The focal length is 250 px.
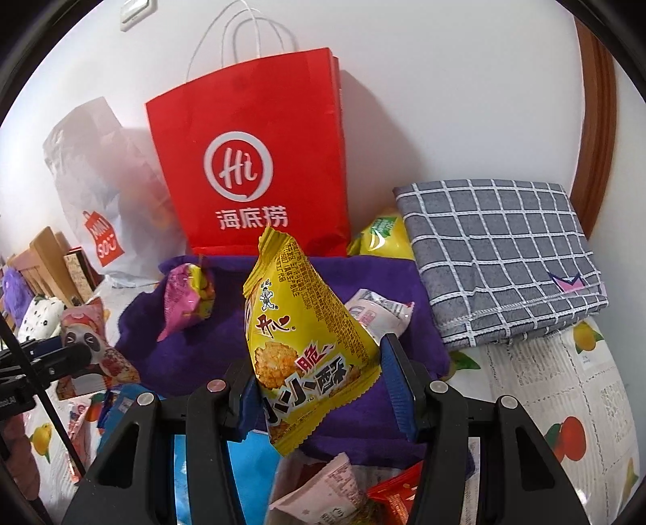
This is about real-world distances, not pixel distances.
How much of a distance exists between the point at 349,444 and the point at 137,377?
163mm

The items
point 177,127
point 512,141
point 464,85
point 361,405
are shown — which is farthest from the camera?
point 512,141

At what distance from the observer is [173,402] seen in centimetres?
6.6

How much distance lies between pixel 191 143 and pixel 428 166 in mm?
319

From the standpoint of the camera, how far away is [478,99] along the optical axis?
0.243 meters

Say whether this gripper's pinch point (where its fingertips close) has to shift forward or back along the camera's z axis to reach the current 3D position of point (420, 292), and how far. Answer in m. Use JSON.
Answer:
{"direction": "forward", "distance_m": 0.115}

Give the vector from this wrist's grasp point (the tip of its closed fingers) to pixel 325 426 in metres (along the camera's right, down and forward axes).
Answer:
(-0.003, 0.086, 0.046)

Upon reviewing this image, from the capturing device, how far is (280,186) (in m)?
0.253

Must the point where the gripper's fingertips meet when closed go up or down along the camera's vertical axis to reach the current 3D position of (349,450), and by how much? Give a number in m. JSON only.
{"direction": "down", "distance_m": 0.078}

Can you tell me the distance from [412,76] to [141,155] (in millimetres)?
407

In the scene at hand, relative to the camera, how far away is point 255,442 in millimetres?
120

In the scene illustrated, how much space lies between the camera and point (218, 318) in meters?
0.275

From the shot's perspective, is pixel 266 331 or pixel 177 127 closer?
pixel 266 331

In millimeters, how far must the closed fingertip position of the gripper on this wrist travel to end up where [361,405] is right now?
96

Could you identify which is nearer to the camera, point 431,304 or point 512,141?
point 431,304

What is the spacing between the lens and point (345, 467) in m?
0.110

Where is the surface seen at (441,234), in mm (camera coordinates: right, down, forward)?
(136, -48, 274)

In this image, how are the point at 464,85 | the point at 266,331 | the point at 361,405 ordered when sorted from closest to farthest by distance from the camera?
the point at 266,331 → the point at 361,405 → the point at 464,85

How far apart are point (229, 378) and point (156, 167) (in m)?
0.388

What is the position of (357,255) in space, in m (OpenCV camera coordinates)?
(0.035, -0.023, 0.297)

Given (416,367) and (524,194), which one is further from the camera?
(524,194)

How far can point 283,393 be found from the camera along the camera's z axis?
0.269 feet

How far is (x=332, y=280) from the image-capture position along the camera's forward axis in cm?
30.0

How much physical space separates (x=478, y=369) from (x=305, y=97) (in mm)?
309

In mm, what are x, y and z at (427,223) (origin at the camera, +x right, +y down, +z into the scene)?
(122, -63, 284)

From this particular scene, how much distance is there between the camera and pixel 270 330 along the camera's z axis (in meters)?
0.082

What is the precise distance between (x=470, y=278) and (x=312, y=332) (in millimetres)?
224
